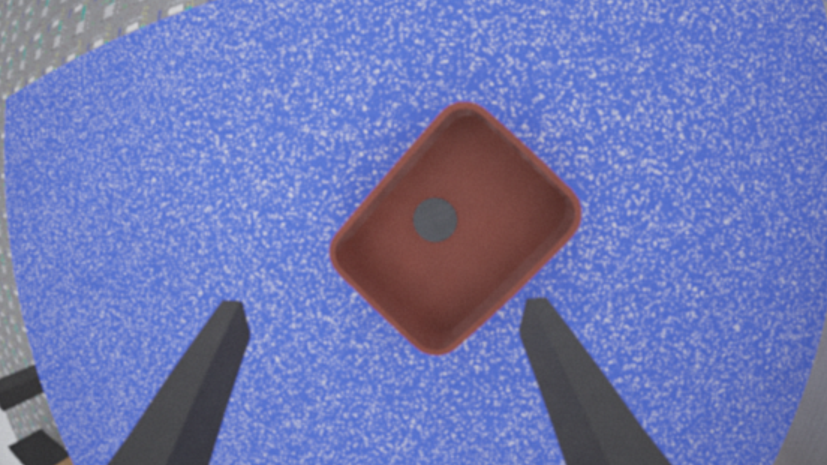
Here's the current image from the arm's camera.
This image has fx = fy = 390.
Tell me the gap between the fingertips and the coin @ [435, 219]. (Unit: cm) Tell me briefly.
Approximately 8.9cm.
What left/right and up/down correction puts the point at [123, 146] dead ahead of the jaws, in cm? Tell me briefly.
Just 21.8cm to the left and 2.1cm up.
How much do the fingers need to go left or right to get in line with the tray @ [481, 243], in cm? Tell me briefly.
Close to 5.2cm to the right.
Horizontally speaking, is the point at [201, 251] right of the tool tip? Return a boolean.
False
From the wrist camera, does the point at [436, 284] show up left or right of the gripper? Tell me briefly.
Easy: right.
